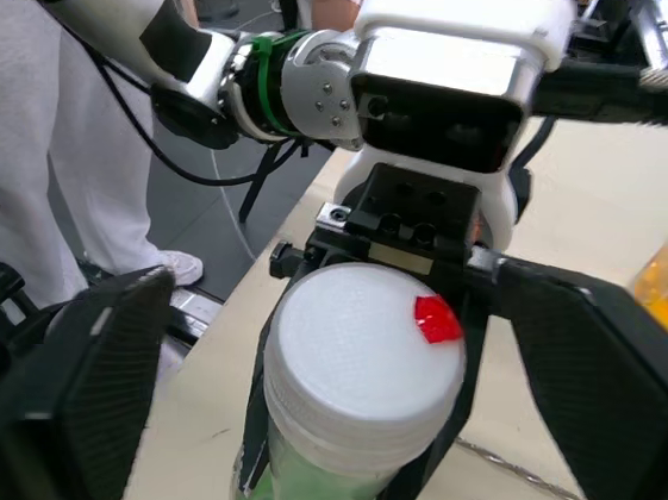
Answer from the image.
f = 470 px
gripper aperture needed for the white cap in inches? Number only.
1.5
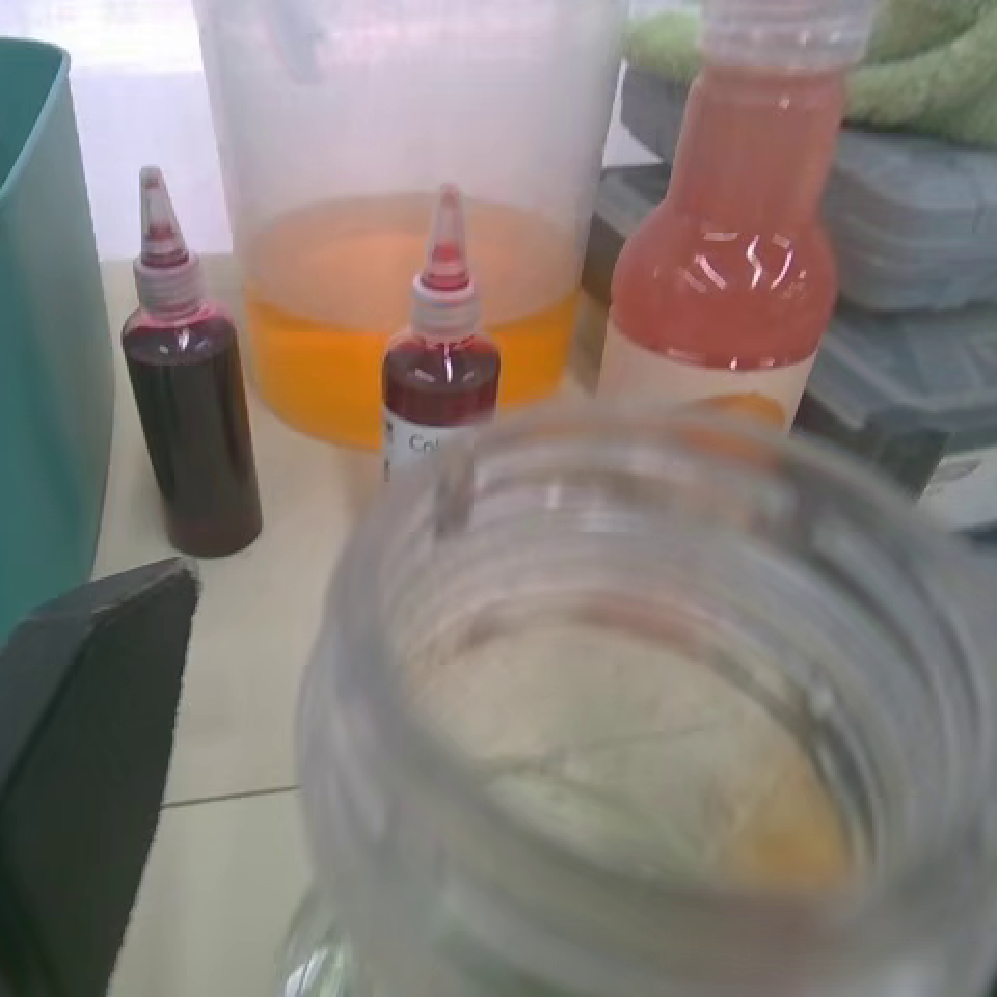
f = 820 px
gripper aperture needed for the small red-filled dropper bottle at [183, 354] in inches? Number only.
1.4
